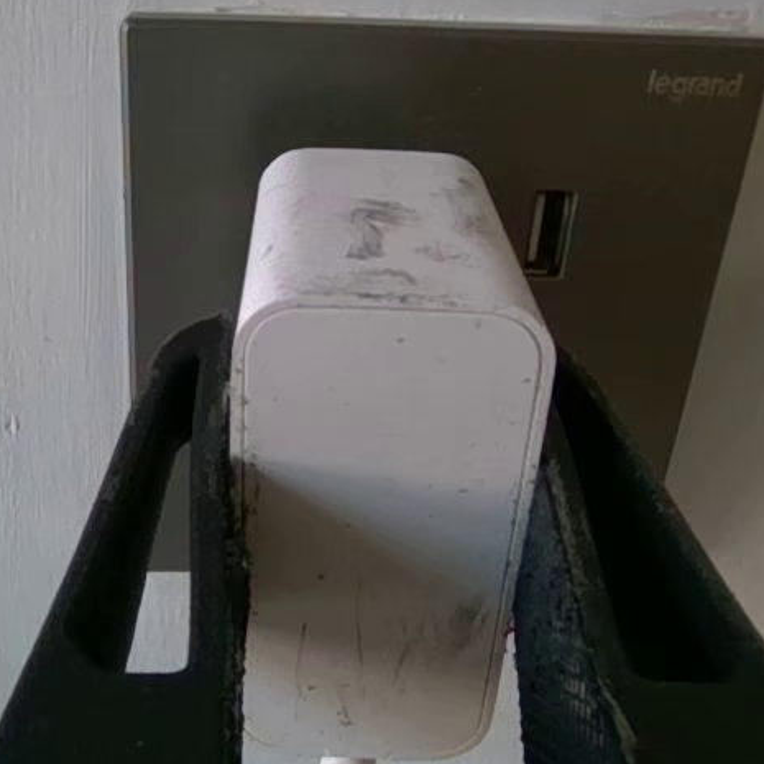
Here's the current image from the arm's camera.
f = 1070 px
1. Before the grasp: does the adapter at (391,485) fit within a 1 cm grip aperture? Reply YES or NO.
NO
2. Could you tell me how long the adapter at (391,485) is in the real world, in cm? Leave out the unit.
7.0
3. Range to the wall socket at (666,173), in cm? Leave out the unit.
14.8
